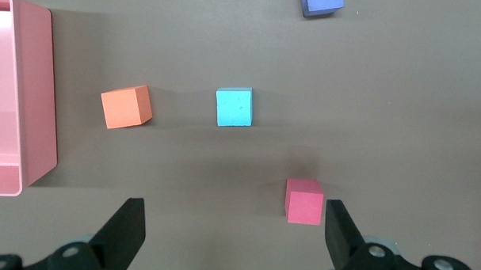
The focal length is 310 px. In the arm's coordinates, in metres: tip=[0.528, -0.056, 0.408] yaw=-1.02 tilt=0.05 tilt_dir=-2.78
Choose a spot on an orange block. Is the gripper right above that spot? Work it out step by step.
Orange block: at (126, 108)
Where the gripper would land: (252, 97)
Error right in the image ≈ -0.215 m
Error up in the image ≈ -0.014 m
Image right, in the arm's axes = (cos(yaw), sin(yaw)) = (cos(-1.02), sin(-1.02)) = (0.523, -0.852)
Image up, in the arm's axes = (-sin(yaw), cos(yaw)) = (0.852, 0.523)
Move = error right × image right + error up × image up = -0.215 × (0.523, -0.852) + (-0.014) × (0.852, 0.523) = (-0.124, 0.176) m
Target = tip + move = (0.528, -0.056) + (-0.124, 0.176) = (0.404, 0.120) m
Length of the move = √((-0.124)² + 0.176²) = 0.215 m
Lined up (within 0.02 m)? 0.215 ≥ 0.02, so no
